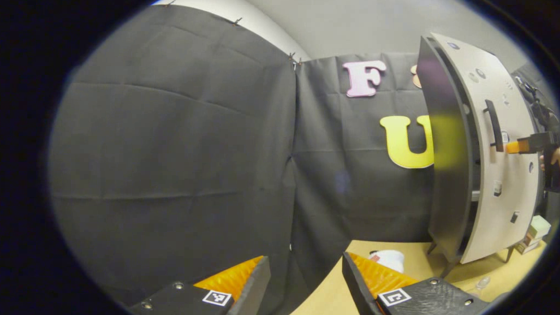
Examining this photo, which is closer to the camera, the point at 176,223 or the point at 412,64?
the point at 176,223

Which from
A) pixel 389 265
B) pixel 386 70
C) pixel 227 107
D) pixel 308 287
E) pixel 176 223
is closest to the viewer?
pixel 389 265

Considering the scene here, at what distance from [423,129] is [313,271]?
1.275 meters

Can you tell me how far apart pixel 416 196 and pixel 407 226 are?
7.93 inches

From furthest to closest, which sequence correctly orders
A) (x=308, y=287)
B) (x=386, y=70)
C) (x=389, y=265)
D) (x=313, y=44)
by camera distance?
(x=313, y=44)
(x=308, y=287)
(x=386, y=70)
(x=389, y=265)

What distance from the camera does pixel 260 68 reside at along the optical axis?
3.131ft

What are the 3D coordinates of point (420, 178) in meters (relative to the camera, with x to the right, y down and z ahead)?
(0.714, 0.110, 0.681)

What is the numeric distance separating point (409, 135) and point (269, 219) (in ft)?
2.995

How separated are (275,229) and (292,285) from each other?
1.959 feet

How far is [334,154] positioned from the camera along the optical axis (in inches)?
38.10

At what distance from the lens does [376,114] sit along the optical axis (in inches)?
34.37

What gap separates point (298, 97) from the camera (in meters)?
1.177

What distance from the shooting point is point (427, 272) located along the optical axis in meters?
0.327

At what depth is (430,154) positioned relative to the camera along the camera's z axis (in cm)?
64.6

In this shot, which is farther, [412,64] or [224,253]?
[412,64]

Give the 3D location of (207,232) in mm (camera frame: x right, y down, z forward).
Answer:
(-298, 322, 588)

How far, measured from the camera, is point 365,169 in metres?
0.859

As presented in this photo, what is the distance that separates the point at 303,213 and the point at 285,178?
273 mm

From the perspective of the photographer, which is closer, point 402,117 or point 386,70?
point 402,117

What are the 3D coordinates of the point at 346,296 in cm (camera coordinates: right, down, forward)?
(18.2, 48.1, 34.1)

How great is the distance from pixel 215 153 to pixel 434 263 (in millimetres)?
1065

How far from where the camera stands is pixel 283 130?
105.1cm

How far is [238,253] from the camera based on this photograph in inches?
26.33
